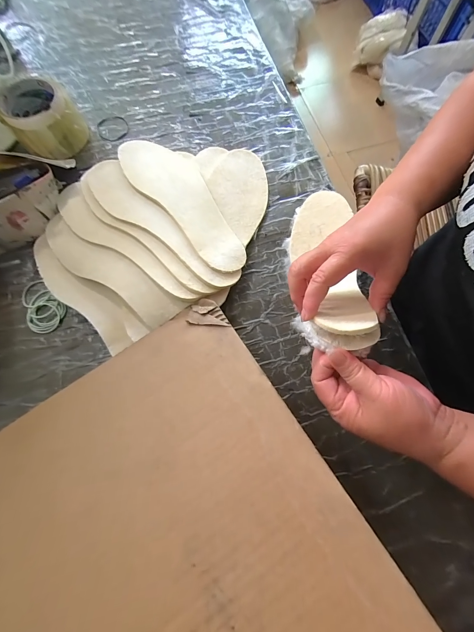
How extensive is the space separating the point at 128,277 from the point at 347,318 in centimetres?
27.0

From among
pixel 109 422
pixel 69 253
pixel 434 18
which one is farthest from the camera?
pixel 434 18

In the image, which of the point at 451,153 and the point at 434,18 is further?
the point at 434,18

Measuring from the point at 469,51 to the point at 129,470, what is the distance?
5.406ft

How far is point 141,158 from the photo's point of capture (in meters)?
0.43

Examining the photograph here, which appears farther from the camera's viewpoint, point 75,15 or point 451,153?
point 75,15

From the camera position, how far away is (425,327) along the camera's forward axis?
1.452 feet

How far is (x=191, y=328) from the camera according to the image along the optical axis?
1.128 ft

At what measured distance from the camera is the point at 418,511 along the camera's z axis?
0.32 meters

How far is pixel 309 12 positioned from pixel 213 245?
208.7cm

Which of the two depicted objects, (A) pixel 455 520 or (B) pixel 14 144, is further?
(B) pixel 14 144

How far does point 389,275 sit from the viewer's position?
25.5 centimetres

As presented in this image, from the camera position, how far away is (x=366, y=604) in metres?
0.20

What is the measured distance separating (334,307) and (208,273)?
0.539 ft

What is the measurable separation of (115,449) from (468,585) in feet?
1.27

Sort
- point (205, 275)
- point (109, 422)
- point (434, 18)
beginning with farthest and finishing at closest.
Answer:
point (434, 18) > point (205, 275) > point (109, 422)

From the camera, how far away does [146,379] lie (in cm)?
32.8

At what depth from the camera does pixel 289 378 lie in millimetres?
367

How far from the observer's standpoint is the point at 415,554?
0.31m

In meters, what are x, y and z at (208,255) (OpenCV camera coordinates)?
(-0.036, -0.083, 0.369)

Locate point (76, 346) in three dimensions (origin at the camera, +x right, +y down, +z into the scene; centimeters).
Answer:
(-20.9, 3.6, 39.4)

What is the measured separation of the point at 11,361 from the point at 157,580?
1.022 feet

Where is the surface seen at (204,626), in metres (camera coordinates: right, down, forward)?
(-0.022, 0.218, 0.222)
